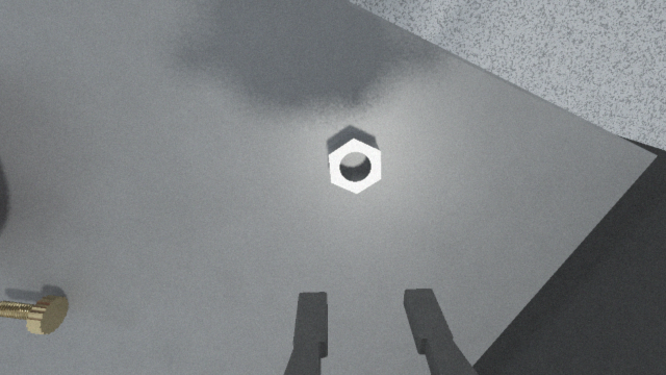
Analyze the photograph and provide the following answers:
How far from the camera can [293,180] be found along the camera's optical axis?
0.741ft

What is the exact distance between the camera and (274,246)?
0.248m

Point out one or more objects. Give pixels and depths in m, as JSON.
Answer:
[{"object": "nut", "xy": [357, 177], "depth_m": 0.214}, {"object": "bolt", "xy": [39, 314], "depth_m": 0.244}]

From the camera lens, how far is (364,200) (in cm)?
23.2

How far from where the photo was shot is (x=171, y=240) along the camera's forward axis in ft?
0.806

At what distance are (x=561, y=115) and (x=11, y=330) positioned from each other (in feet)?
1.545

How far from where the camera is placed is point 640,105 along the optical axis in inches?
44.86

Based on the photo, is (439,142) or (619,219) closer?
(439,142)

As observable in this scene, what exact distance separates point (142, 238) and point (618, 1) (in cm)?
143.5

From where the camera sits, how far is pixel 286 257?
0.828 ft

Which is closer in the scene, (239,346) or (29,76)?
(29,76)

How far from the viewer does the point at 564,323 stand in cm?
28.1

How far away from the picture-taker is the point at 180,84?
19.9 cm

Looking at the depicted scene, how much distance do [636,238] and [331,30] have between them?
0.923ft

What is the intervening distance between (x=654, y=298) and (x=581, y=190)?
3.64 inches

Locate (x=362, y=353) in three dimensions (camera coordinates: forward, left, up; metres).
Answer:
(0.296, -0.027, -0.153)

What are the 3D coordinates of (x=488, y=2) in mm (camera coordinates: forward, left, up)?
(1010, -489, 581)

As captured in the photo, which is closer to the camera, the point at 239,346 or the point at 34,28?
the point at 34,28
